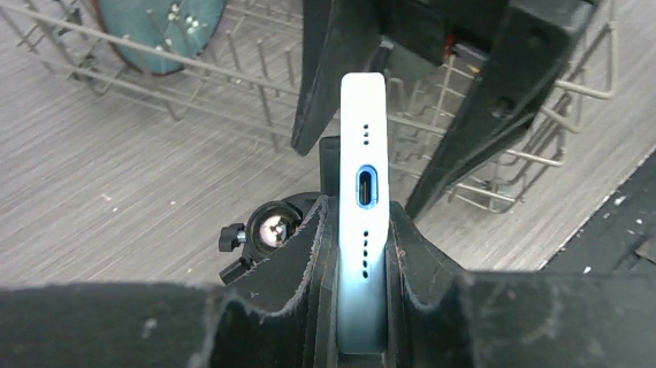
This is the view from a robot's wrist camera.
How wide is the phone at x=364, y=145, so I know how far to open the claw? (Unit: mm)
about 12 mm

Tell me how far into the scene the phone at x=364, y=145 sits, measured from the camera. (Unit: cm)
about 12 cm

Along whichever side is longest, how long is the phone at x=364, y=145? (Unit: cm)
about 7 cm

